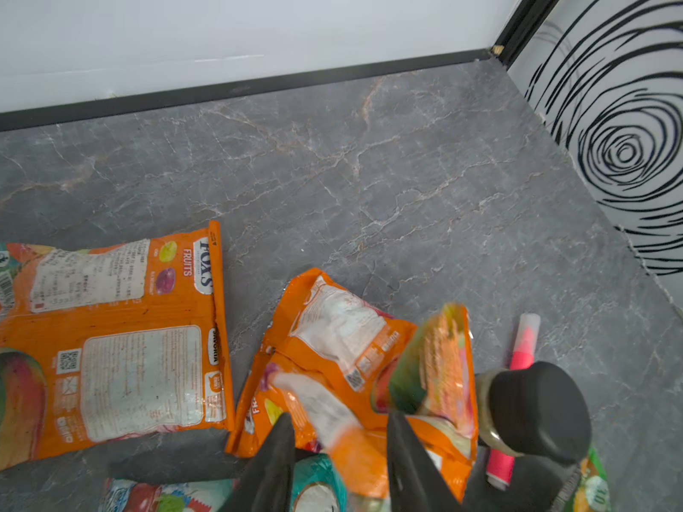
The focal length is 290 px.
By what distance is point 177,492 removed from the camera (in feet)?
0.522

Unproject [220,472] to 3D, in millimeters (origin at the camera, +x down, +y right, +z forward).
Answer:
(132, -79, 185)

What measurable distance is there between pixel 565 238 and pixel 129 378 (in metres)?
0.403

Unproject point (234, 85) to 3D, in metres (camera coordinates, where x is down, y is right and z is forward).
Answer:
(-0.170, -0.115, 0.309)

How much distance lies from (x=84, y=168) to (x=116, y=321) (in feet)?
0.475

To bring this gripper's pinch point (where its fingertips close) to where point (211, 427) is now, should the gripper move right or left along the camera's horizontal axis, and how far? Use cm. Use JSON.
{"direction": "left", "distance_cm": 8.3}

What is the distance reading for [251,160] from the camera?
270 mm

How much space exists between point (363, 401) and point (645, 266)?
1.406 ft

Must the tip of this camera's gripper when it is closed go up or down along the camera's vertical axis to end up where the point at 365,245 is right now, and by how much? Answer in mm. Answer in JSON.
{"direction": "up", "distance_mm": 61}

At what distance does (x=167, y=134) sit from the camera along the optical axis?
0.862 feet

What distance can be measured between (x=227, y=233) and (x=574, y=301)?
13.23 inches

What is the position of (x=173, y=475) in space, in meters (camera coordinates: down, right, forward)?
(0.130, -0.107, 0.180)

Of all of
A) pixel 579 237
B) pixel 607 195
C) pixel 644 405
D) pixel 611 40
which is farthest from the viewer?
pixel 607 195

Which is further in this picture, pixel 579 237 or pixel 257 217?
pixel 579 237

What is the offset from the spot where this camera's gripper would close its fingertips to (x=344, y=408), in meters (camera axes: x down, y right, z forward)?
(0.028, 0.002, 0.065)

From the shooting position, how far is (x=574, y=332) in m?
0.271

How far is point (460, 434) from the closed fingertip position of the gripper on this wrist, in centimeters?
8.0

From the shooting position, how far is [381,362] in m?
0.189

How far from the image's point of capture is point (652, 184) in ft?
1.115

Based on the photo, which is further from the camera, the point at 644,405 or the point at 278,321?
the point at 644,405

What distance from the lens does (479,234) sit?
0.949 feet

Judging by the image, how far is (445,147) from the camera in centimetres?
32.3

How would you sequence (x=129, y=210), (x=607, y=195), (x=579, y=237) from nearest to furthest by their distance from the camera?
(x=129, y=210)
(x=579, y=237)
(x=607, y=195)

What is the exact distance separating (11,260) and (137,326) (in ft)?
0.316

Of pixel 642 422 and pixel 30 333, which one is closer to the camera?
pixel 30 333

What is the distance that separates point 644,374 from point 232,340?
37.7 centimetres

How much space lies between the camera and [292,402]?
0.546 ft
